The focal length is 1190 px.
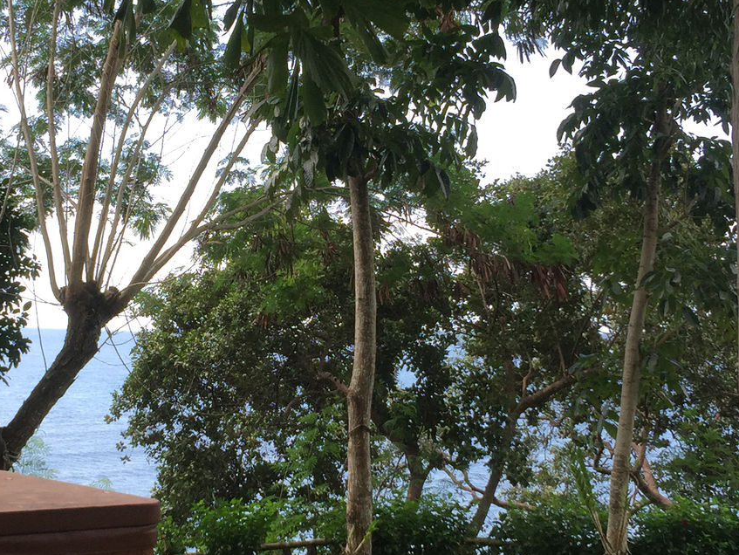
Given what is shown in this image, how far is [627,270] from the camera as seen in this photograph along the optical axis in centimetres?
1072

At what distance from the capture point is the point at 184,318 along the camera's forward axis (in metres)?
14.2

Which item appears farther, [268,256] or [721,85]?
[268,256]

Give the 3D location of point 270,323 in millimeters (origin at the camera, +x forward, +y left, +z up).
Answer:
(13322, 1121, -521)

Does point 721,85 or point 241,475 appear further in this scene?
point 241,475

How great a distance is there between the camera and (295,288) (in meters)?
13.0

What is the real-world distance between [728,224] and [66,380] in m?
6.15

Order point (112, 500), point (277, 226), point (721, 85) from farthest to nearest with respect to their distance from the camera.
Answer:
point (277, 226), point (721, 85), point (112, 500)

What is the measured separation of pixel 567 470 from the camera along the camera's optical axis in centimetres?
1637

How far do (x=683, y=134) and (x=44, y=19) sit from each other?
22.9 ft

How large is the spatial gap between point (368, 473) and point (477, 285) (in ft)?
24.0

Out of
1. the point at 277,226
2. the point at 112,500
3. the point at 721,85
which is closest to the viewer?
the point at 112,500

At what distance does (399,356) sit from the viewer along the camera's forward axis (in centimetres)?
1364

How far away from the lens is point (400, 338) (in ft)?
44.5

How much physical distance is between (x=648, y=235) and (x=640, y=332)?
0.72 meters

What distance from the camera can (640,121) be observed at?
8273mm

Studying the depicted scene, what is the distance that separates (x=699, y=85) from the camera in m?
8.14

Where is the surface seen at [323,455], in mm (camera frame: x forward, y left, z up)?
(12834, 511, -1945)

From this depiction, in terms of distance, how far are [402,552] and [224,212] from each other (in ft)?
14.2

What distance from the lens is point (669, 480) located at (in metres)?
16.0

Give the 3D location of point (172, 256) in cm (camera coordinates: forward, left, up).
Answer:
(1192, 201, 20)

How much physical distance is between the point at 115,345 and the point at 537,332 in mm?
4761

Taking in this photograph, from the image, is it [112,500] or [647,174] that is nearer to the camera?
[112,500]
